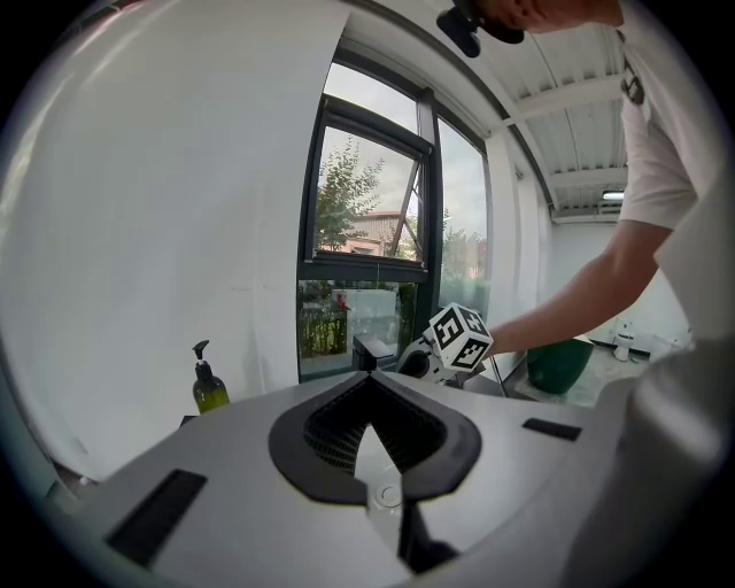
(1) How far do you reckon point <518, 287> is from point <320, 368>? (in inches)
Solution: I get 66.9 in.
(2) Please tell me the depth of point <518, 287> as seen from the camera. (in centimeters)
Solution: The camera is 125.8 cm from point <518, 287>.
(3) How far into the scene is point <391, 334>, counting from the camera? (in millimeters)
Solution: 1109 mm or so.
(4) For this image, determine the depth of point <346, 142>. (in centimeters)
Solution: The depth is 74.1 cm.
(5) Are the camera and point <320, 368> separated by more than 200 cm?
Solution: No
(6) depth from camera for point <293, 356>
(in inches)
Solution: 16.3 in from the camera.
